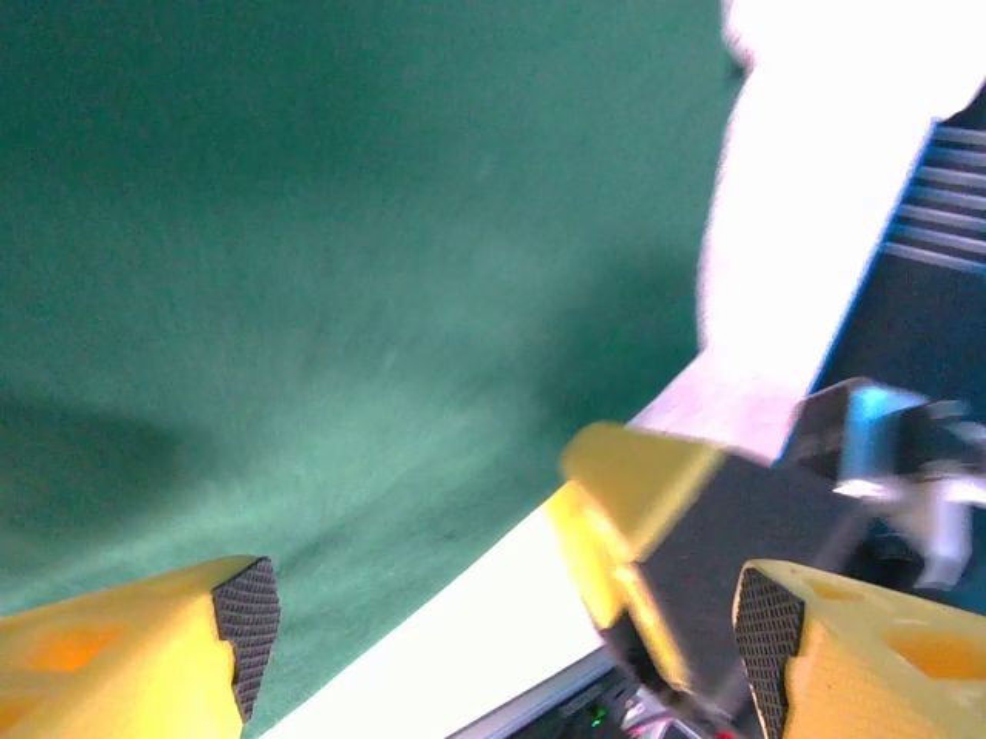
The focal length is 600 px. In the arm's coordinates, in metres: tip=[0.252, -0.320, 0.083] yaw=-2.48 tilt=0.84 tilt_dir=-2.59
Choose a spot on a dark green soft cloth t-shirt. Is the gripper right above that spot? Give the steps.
Dark green soft cloth t-shirt: at (339, 277)
Where the gripper would land: (295, 432)
Gap right in the picture ≈ 0.015 m
Gap up in the picture ≈ 0.030 m
Picture right, in the arm's axes = (cos(yaw), sin(yaw)) = (cos(-2.48), sin(-2.48)) = (-0.789, -0.614)
Picture up, in the arm's axes = (-sin(yaw), cos(yaw)) = (0.614, -0.789)
Move = gap right × picture right + gap up × picture up = 0.015 × (-0.789, -0.614) + 0.030 × (0.614, -0.789) = (0.007, -0.033) m
New position = tip + move = (0.252, -0.320) + (0.007, -0.033) = (0.259, -0.353) m
Distance to move = √(0.007² + (-0.033)²) = 0.034 m
Lined up (within 0.02 m)? 0.034 ≥ 0.02, so no
